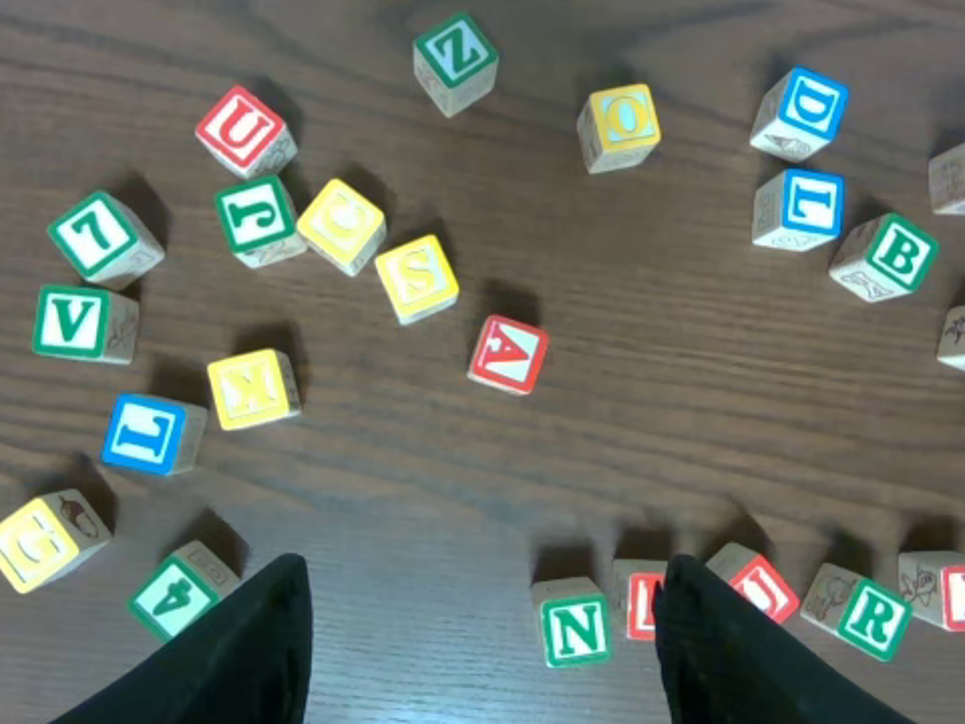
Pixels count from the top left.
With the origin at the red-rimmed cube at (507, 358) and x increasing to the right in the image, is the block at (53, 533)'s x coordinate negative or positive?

negative

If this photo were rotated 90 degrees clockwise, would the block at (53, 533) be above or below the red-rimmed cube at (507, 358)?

above

